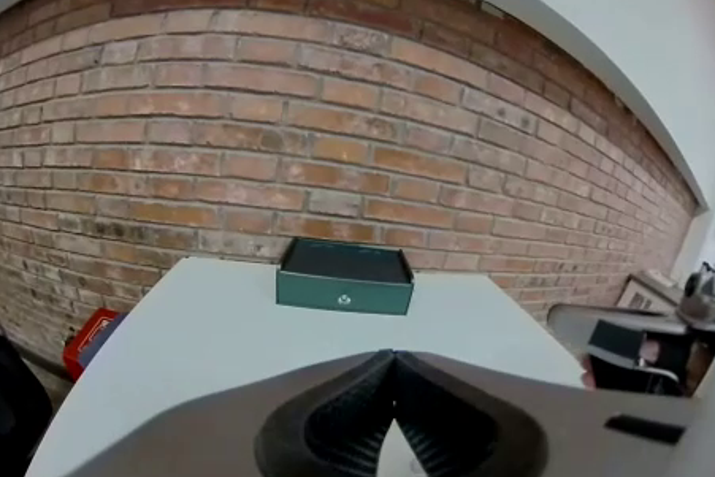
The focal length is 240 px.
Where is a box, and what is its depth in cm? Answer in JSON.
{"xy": [338, 276], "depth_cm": 40.4}
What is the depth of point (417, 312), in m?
0.465
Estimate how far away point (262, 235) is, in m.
0.494
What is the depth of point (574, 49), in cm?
43.7
